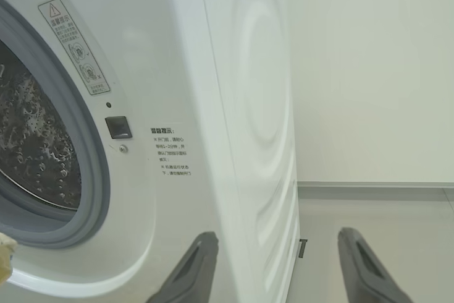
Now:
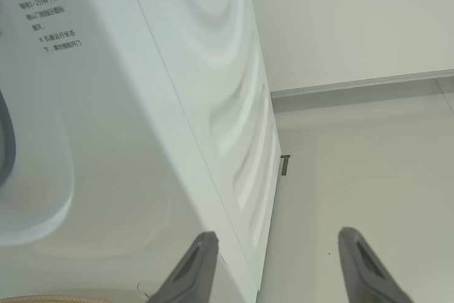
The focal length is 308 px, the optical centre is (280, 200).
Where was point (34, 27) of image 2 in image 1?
[160, 159]
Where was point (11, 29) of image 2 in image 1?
[139, 153]
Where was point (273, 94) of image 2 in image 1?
[299, 184]
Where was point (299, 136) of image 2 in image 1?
[317, 224]
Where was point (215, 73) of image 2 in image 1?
[263, 181]
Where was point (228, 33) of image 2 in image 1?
[275, 148]
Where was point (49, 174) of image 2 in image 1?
[123, 245]
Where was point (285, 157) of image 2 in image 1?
[303, 241]
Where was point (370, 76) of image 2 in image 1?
[384, 180]
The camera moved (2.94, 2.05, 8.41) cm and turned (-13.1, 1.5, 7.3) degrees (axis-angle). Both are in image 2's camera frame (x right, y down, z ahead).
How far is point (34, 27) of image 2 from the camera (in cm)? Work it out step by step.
In image 1: (160, 159)
Lens distortion: too large to triangulate
Estimated depth ≈ 18.9 cm
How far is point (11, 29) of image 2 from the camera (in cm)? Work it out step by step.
In image 1: (139, 153)
Lens distortion: too large to triangulate
Estimated depth ≈ 20.8 cm
